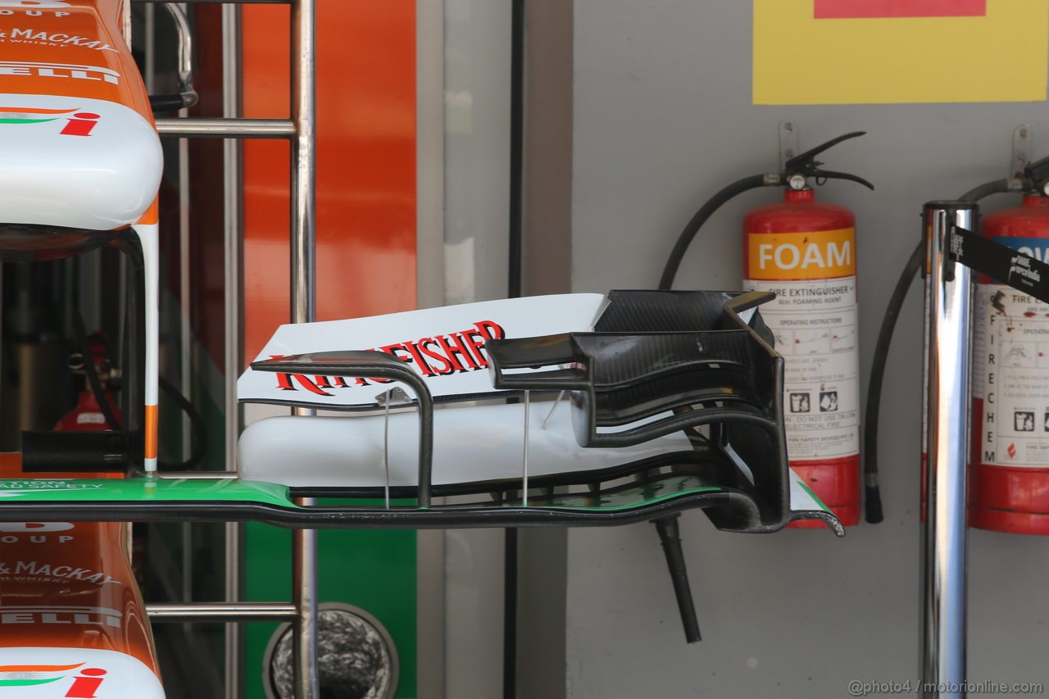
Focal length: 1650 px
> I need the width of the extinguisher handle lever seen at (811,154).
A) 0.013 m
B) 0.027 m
B
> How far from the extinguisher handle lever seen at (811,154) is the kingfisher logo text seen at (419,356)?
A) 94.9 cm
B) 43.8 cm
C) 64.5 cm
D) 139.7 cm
A
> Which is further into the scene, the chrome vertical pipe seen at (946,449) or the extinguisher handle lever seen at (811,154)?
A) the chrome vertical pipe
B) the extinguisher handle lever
B
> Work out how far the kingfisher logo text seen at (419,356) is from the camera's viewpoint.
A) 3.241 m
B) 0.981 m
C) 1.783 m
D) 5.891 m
C
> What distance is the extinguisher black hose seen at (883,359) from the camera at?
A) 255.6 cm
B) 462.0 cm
A
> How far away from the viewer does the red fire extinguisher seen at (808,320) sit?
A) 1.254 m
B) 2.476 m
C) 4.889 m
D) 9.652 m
B
